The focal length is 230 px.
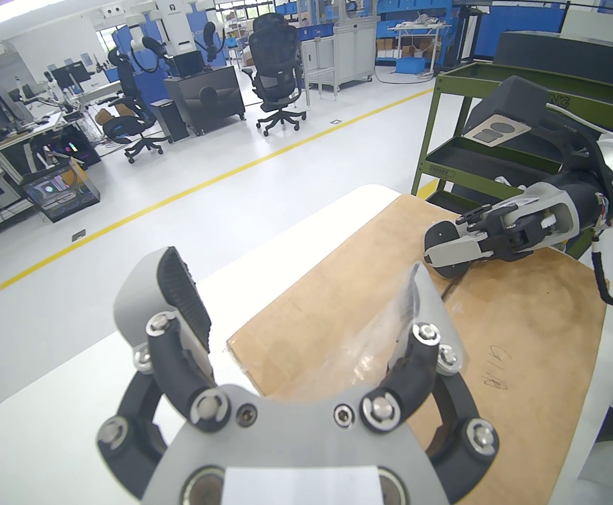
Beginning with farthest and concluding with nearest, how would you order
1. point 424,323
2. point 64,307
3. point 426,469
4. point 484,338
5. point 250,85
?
1. point 250,85
2. point 64,307
3. point 484,338
4. point 424,323
5. point 426,469

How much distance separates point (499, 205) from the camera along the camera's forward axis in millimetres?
220

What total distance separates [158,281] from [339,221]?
510mm

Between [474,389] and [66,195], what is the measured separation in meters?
3.11

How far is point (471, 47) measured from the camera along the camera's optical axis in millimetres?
3825

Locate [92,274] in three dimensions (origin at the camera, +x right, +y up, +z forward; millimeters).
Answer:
(-1409, -138, 1494)

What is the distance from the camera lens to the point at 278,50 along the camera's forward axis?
227.6cm

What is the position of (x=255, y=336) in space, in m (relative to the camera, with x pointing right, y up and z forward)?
(-0.041, -0.078, 0.216)

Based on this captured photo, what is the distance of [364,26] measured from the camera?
11.081 ft

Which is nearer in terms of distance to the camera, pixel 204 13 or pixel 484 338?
pixel 484 338

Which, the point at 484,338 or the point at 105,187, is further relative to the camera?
the point at 105,187

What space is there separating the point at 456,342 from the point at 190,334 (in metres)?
0.10

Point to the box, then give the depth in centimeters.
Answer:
(518, 311), 19.4 centimeters

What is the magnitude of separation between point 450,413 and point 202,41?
4.26 m

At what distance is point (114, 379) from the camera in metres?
0.37

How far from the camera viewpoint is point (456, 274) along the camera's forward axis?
22.8cm

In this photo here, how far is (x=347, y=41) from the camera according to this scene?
11.042 ft

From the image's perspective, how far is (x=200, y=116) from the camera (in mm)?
3056
